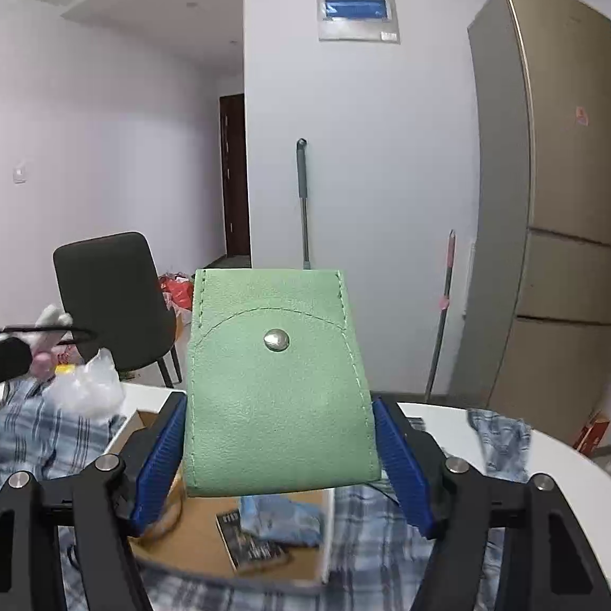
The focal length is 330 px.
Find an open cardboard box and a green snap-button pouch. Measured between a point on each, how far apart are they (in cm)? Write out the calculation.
Open cardboard box: pixel (200, 537), depth ≈ 25.5 cm
Green snap-button pouch: pixel (276, 379), depth ≈ 11.7 cm
Gap in the image plane ≈ 20.6 cm
Depth gap = 25.5 − 11.7 = 13.8 cm
Distance = √(gap in the image plane² + depth gap²) = √(20.6² + 13.8²) = 24.8 cm
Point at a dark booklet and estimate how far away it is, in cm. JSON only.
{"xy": [252, 543], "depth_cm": 23.3}
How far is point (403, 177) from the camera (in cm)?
111.8
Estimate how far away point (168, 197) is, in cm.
280.9
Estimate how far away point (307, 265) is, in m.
1.335
